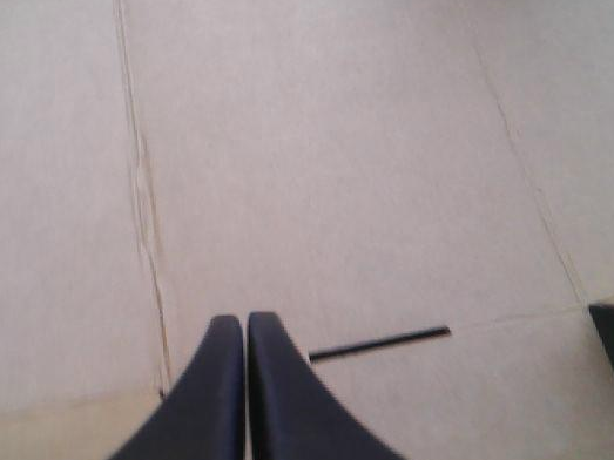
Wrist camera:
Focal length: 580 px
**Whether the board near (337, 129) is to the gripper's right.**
yep

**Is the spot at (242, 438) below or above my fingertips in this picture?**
below

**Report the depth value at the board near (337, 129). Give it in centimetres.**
31

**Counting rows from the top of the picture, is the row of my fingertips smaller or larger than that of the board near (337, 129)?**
larger

